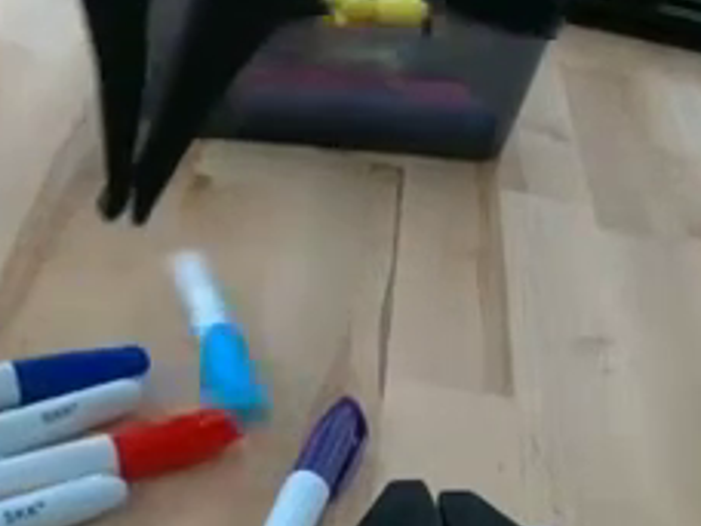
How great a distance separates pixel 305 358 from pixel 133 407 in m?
0.068

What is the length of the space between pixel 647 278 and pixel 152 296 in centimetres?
22.0

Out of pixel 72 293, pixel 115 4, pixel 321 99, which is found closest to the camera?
pixel 115 4

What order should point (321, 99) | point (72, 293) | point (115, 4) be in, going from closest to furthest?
point (115, 4)
point (72, 293)
point (321, 99)

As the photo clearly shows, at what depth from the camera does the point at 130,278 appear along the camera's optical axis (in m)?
0.373

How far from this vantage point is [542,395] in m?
0.360

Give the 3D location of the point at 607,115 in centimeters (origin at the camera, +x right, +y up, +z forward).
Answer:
(15.0, 8.5, 59.1)

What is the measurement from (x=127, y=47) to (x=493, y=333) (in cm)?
18.6

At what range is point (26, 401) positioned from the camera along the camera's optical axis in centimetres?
29.6

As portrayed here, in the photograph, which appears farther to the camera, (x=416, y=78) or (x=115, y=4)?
(x=416, y=78)

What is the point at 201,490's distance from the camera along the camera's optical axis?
0.285 m

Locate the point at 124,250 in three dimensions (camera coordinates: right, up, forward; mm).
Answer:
(-87, 4, 388)

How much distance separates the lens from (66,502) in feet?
0.847

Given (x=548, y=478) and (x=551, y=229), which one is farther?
(x=551, y=229)

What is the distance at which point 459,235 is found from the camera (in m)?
0.444

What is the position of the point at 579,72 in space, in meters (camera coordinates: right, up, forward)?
(0.144, 0.118, 0.637)

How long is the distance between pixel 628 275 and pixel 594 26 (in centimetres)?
32.7

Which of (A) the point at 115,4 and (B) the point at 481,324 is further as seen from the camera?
(B) the point at 481,324

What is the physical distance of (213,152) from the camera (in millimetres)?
470

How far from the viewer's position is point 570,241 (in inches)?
18.15

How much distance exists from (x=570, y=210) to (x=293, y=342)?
0.188 metres

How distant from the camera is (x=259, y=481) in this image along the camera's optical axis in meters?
0.294

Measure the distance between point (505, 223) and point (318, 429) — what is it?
190 mm
